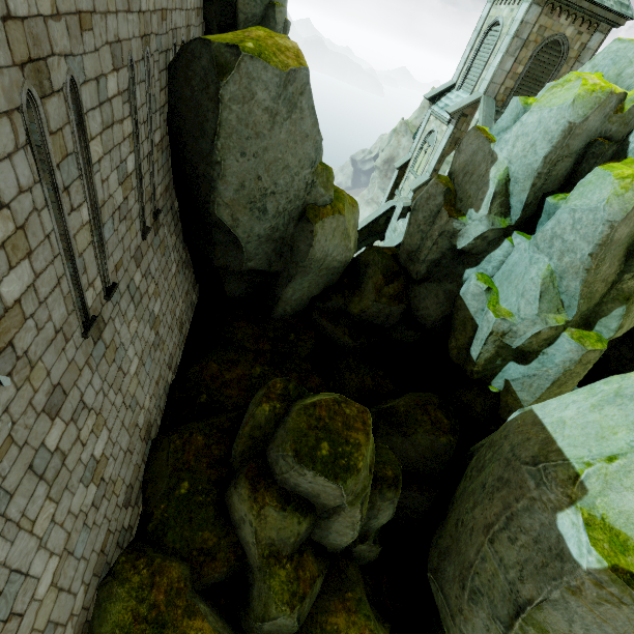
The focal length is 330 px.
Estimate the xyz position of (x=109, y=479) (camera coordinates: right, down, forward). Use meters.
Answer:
(-4.20, 3.27, 6.68)

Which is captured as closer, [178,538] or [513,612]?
[513,612]

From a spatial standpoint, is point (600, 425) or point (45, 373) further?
point (600, 425)

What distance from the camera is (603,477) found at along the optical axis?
5.02 metres

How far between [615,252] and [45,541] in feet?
43.4

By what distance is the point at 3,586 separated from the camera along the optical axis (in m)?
4.06

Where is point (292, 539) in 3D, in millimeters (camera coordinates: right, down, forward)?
(-524, 4719, 7128)

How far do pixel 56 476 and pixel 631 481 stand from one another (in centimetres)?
846

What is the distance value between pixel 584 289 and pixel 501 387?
4116 millimetres

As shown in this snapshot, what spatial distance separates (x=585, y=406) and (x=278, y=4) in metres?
13.6

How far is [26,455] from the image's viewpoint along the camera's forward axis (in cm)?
438

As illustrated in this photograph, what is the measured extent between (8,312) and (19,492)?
2.45 m

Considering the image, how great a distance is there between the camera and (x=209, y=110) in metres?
7.25

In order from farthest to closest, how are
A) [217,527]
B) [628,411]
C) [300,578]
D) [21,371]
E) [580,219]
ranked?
[580,219] → [217,527] → [300,578] → [628,411] → [21,371]

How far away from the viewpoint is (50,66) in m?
3.66

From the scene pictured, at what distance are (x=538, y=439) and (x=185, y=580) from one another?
7.34m

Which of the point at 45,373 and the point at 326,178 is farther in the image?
the point at 326,178

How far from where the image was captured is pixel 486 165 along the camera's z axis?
10.2m

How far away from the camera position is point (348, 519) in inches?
295

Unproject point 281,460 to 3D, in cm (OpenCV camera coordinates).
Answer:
(-78, 309, 720)

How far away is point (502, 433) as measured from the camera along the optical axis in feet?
24.5

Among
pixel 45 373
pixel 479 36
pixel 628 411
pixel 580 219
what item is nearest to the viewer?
pixel 45 373

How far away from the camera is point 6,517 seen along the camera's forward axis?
4.08m
